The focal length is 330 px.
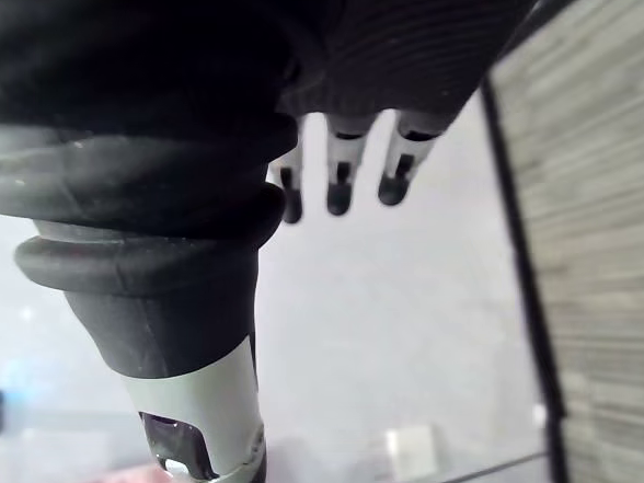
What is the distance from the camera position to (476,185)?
29.52 inches

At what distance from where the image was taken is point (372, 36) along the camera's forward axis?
64 mm

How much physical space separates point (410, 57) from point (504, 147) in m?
0.838

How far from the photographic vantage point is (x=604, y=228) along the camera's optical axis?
0.605 m

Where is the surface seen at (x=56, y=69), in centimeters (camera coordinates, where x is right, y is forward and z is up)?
(-2.9, 3.5, 1.9)

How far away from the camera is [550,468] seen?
26.66 inches

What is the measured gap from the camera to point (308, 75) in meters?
0.062

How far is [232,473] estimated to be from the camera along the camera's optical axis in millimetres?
77

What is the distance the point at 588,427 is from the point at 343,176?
79.2cm

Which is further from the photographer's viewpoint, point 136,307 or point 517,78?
point 517,78

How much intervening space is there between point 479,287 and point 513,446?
0.316 metres

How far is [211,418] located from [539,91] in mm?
860

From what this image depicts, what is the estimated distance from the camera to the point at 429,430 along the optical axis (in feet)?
1.979

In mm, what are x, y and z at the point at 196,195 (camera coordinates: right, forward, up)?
(-19, 50, 7)

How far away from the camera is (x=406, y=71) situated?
78 millimetres

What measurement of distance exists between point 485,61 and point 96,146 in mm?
81

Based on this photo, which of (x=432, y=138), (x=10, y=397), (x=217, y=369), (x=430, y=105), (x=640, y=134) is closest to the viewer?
(x=217, y=369)

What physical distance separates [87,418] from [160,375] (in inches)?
20.02

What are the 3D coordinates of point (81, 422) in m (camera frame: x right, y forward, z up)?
(-0.319, 0.425, -0.240)

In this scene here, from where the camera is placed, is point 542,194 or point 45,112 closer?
point 45,112

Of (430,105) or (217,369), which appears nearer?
(217,369)

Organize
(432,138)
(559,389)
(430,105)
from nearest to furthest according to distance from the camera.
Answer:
1. (430,105)
2. (432,138)
3. (559,389)

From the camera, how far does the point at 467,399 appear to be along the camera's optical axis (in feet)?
2.105
